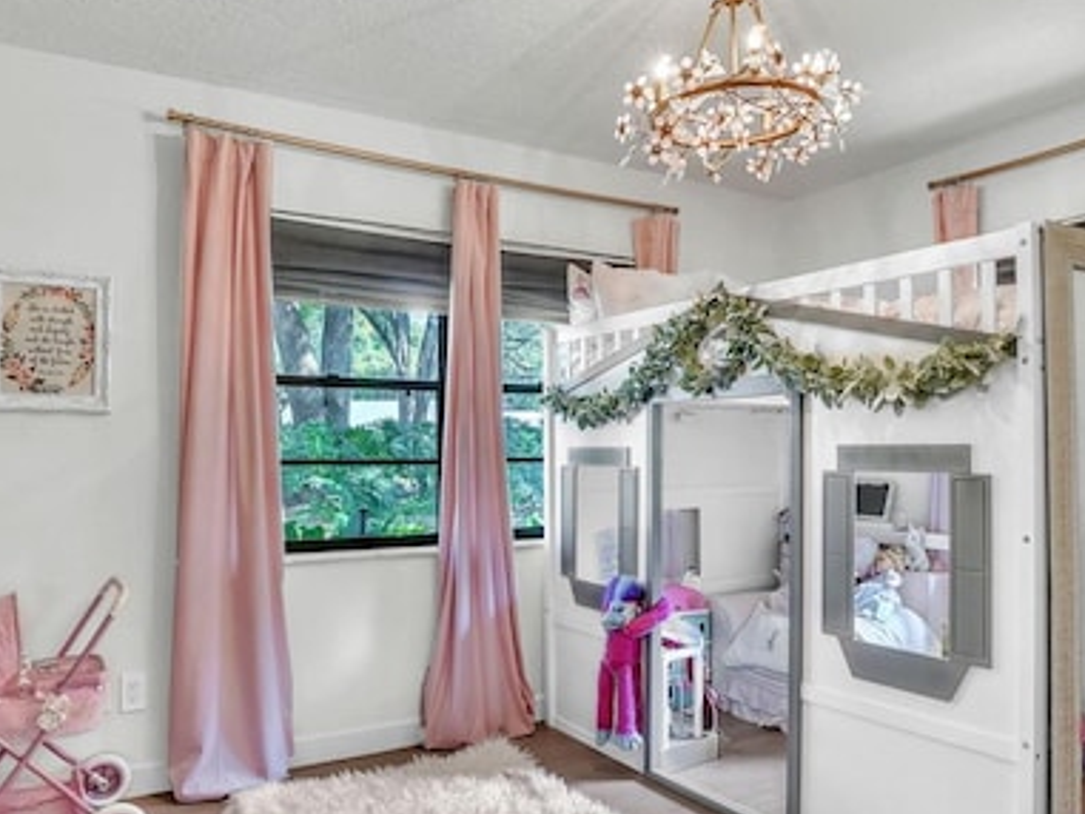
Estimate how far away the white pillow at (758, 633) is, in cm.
356.4
